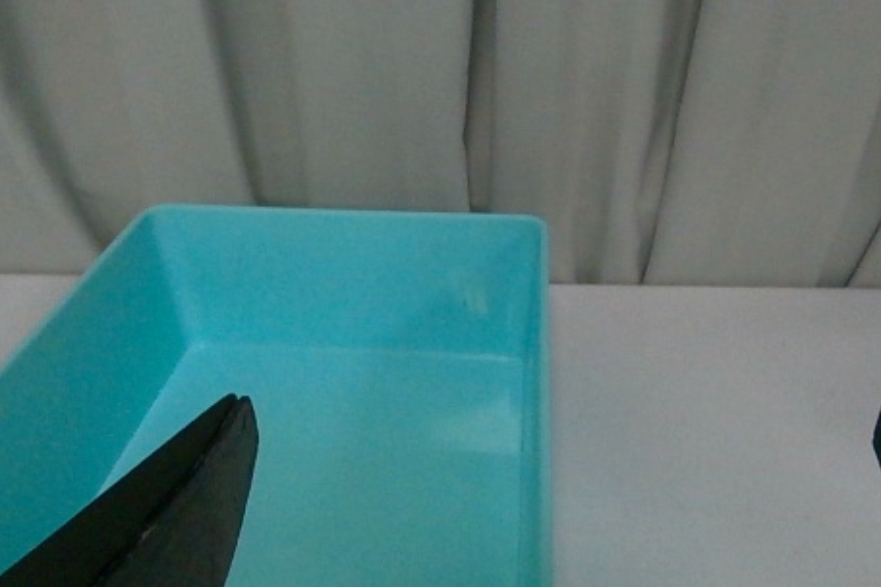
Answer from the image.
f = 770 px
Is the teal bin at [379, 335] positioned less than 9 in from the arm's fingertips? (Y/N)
N
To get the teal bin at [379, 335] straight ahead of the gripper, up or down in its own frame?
down
